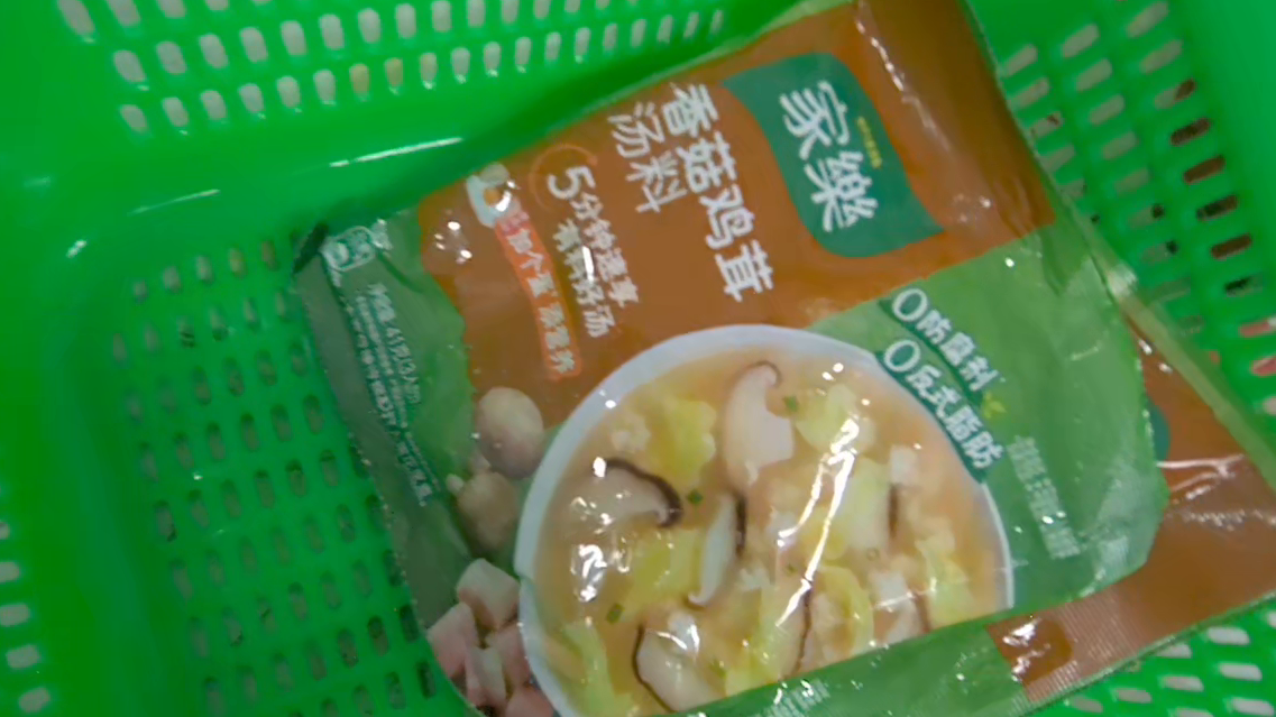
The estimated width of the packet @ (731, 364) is 0.147 meters.
